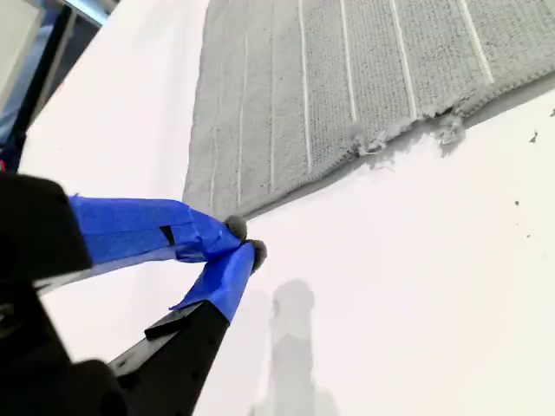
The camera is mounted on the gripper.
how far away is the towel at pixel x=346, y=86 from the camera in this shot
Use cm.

It's about 17.2cm away.

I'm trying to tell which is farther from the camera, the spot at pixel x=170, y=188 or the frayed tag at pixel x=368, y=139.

The spot at pixel x=170, y=188 is the more distant one.

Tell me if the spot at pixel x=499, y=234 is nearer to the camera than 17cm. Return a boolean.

true

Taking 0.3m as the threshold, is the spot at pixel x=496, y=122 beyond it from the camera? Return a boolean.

false

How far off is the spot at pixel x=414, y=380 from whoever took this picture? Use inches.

Its depth is about 4.5in.

